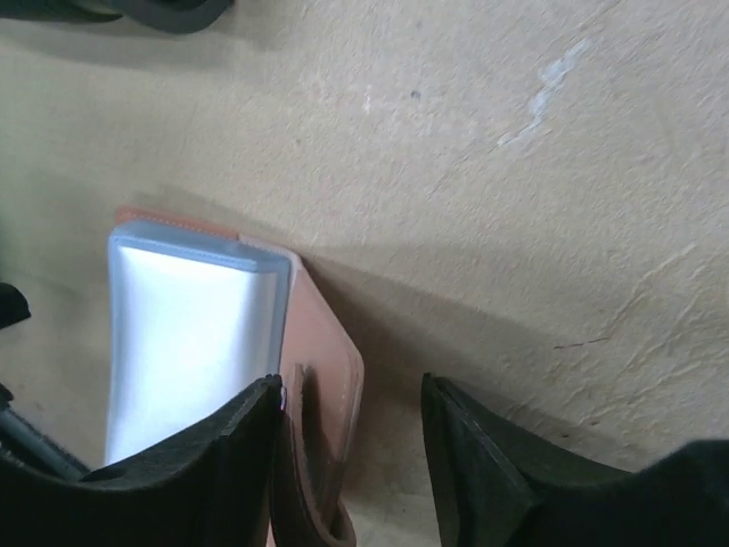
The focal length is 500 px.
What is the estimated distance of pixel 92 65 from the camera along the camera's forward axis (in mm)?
201

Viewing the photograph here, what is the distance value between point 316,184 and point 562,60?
79 millimetres

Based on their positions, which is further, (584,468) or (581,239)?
(581,239)

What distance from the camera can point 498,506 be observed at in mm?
70

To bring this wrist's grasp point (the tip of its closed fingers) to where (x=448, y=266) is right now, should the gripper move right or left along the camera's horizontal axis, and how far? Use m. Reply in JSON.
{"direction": "right", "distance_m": 0.028}

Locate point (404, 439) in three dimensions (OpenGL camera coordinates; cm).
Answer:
(1.3, -5.6, -16.5)

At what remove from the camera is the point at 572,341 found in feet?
0.43

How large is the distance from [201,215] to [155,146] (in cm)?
3.4

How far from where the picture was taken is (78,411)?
26.8 centimetres

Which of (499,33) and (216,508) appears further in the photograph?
(499,33)

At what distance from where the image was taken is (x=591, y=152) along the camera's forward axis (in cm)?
12.0

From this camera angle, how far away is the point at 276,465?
0.12m

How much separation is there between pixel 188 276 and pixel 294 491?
82 mm

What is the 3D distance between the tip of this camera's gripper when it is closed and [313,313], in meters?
0.02

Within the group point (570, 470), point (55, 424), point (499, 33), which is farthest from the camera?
point (55, 424)

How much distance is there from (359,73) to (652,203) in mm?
86

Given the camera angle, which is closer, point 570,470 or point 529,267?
point 570,470

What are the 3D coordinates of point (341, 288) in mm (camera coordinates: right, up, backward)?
(-8, -5, -164)

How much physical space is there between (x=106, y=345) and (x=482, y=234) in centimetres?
19.4

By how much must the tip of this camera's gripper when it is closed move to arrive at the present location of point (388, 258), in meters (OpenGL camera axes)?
(0.011, 0.033, -0.005)

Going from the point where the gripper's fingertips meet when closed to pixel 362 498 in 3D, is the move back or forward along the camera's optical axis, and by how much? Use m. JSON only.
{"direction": "forward", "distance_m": 0.032}

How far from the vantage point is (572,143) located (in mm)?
122

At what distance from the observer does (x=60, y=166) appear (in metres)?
0.23

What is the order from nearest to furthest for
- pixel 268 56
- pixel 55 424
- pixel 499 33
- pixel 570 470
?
pixel 570 470 < pixel 499 33 < pixel 268 56 < pixel 55 424

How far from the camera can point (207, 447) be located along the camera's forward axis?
0.279 feet

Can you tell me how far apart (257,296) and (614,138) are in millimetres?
110

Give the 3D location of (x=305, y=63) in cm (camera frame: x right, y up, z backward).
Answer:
(-1.8, 6.5, -15.3)
